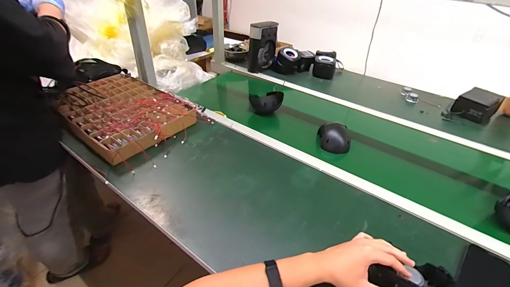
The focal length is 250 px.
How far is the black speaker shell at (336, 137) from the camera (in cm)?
82.9
